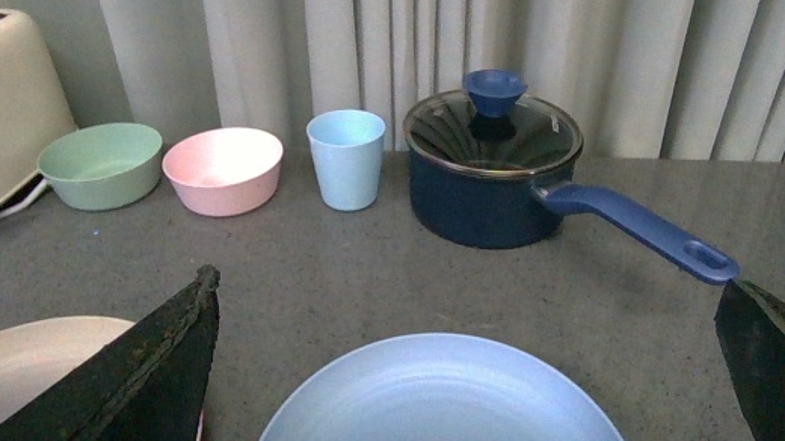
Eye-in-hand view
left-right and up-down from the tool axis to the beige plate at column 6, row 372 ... 28.7 centimeters left and 25.9 centimeters down
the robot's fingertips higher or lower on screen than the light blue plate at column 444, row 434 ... higher
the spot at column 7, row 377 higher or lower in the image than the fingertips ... lower
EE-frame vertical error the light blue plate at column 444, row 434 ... 27.5 centimeters down
